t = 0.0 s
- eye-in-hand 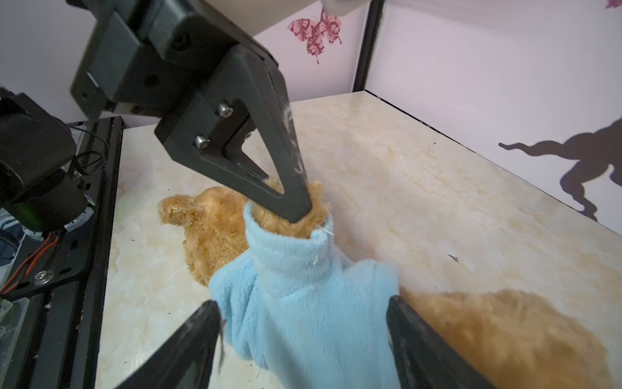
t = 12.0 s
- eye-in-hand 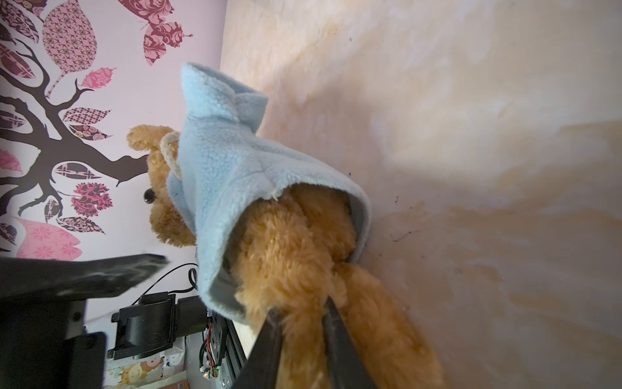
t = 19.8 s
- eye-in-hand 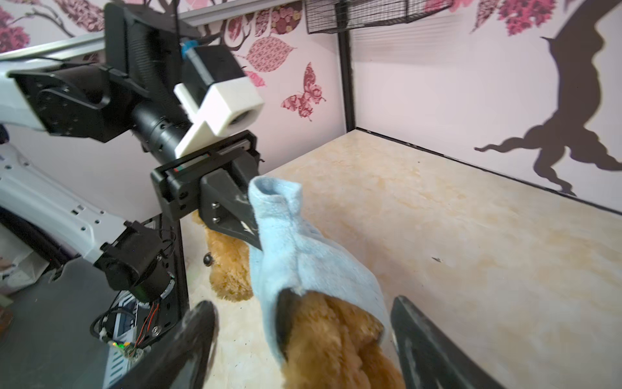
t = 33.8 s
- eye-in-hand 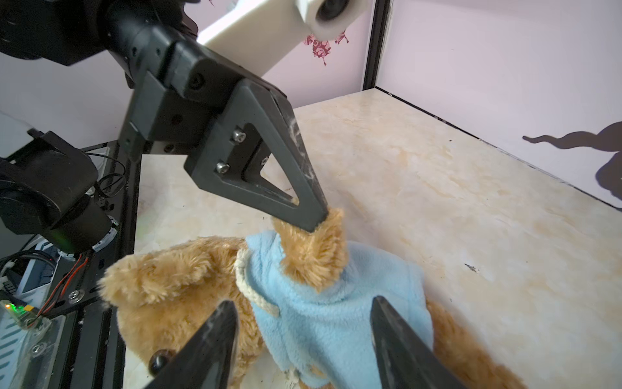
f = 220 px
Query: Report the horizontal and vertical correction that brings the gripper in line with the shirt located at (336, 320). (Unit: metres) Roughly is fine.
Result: right: 0.02 metres, down: 0.04 metres
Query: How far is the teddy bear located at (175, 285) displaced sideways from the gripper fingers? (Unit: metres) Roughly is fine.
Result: left: 0.09 metres
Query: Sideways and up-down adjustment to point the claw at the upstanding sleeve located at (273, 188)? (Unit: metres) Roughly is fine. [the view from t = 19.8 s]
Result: left: 0.02 metres, up: 0.01 metres
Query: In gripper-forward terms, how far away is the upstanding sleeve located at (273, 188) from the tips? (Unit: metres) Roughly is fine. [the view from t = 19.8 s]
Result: 0.08 metres
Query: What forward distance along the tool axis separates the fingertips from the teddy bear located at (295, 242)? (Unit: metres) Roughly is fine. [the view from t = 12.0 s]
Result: 0.01 metres
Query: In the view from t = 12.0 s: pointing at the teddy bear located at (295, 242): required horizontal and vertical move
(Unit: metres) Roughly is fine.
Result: left: 0.00 metres, up: 0.03 metres
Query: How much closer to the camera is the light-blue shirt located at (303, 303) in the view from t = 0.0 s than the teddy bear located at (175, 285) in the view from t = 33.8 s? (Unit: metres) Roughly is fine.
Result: 0.04 metres
